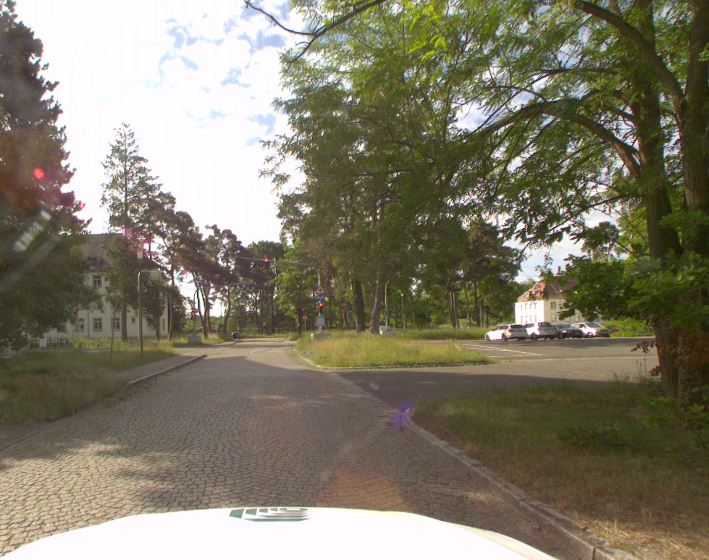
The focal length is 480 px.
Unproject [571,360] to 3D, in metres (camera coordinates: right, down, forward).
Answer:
(8.22, 3.19, 20.64)

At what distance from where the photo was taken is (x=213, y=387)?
39.6ft

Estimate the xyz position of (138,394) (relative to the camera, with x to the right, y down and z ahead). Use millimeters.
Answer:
(-5475, 2829, 11215)

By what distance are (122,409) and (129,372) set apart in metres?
7.63

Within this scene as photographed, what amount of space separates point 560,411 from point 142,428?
20.9ft

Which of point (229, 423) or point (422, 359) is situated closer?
point (229, 423)

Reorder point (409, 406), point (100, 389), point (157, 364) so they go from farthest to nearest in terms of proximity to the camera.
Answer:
point (157, 364), point (100, 389), point (409, 406)

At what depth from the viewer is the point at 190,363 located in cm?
2312

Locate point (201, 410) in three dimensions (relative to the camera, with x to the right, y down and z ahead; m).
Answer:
(-2.94, 2.45, 8.67)

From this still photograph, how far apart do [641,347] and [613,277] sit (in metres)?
0.66

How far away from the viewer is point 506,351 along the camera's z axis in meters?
25.9

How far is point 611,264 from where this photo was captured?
5159mm

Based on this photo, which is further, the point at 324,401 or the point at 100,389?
the point at 100,389

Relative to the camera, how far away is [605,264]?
524 cm

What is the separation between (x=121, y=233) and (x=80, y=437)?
54.3 m

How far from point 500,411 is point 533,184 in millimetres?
3686

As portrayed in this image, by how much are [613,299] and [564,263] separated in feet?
1.63

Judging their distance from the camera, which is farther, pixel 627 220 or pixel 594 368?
pixel 594 368

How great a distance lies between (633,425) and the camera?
6.59 meters

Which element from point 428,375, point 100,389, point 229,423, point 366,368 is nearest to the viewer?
point 229,423

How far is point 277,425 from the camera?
286 inches

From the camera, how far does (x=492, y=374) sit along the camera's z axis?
580 inches

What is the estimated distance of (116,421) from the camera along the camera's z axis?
758 cm
